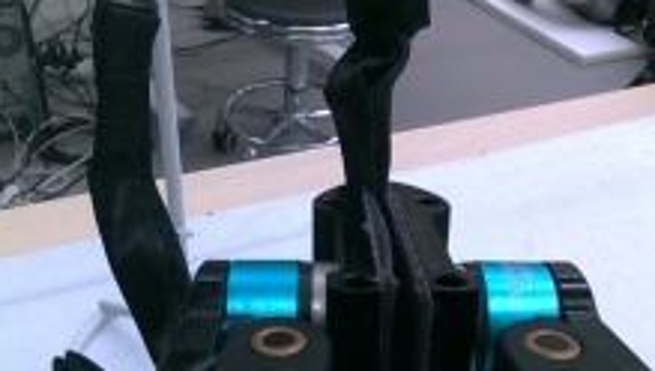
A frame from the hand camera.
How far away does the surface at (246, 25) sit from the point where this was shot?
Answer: Roughly 4.0 ft.
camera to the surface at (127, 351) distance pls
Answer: That's 1.0 ft.
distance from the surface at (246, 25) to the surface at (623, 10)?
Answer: Around 5.7 ft.
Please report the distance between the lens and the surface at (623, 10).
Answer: 7.9 ft, roughly.
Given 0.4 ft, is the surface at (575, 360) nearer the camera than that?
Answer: yep
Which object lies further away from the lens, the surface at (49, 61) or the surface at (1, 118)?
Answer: The surface at (49, 61) sits farther back.
